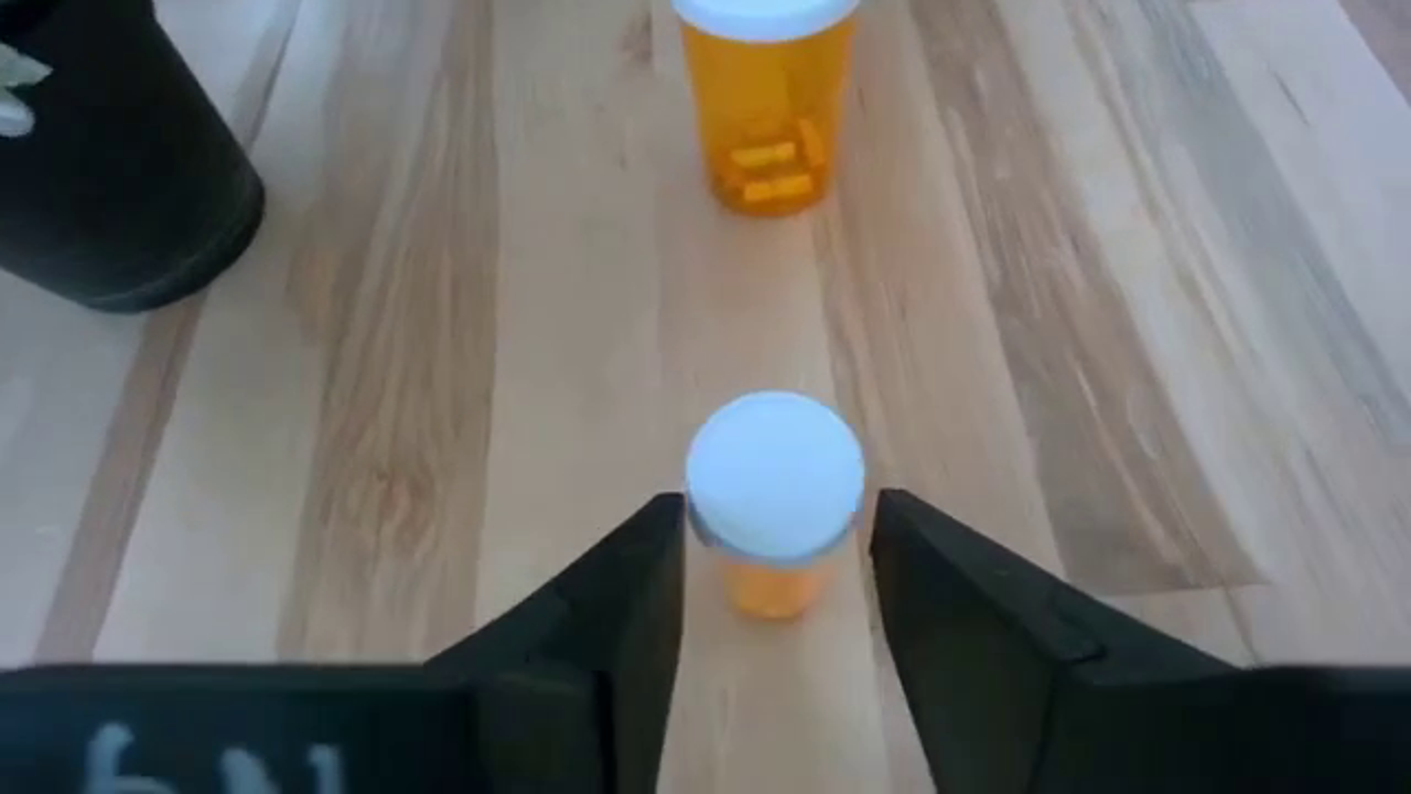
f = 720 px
Where the white cap seen at 777,470 currently is, that's where the black pot seen at 128,184 should go; what's the move in the camera's left/right, up/down and forward/back directions? In cm, please. A rough figure will do. Positive means right and up and forward. [+15, -6, -7]
To reach the black pot seen at 128,184 in this image, which way should the small orange medicine bottle seen at 766,45 go vertically? down
For the small orange medicine bottle seen at 766,45 to end up at the black pot seen at 128,184, does it shift right or left? left
Relative to the camera, is the small orange medicine bottle seen at 766,45 closer or farther than the white cap seen at 777,470? farther
Is the width of the white cap seen at 777,470 over 6 centimeters? Return a boolean. False
